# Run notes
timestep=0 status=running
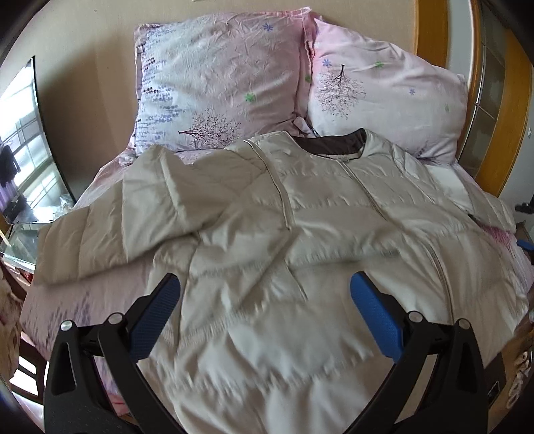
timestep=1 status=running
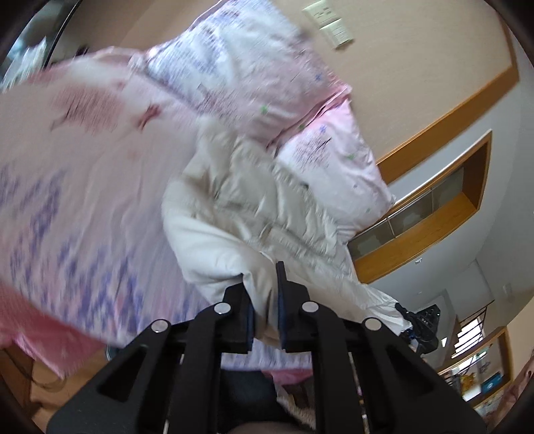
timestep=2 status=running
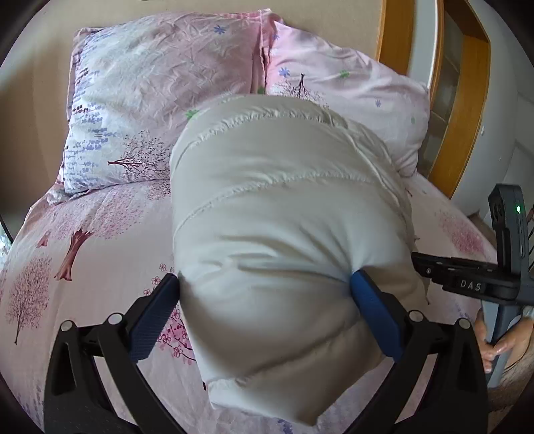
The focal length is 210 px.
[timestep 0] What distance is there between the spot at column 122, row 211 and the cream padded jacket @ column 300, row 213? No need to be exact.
25 centimetres

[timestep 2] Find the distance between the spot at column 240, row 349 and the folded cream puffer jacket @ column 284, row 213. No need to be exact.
7 centimetres

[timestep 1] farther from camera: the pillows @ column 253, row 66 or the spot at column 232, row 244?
the pillows @ column 253, row 66

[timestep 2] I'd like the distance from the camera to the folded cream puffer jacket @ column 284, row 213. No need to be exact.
11 centimetres

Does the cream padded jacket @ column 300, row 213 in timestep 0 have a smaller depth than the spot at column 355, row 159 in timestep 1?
yes

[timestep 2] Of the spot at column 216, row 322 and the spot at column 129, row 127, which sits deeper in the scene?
the spot at column 129, row 127

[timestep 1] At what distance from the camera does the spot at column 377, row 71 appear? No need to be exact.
51 centimetres

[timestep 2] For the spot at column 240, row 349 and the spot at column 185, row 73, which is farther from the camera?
the spot at column 185, row 73

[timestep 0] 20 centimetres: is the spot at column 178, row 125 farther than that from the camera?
yes

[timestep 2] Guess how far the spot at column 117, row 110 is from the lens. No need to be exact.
26 centimetres

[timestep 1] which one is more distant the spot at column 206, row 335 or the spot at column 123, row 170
the spot at column 123, row 170

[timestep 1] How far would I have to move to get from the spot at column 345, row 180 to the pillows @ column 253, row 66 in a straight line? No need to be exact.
47 centimetres

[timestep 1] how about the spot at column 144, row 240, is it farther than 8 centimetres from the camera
yes

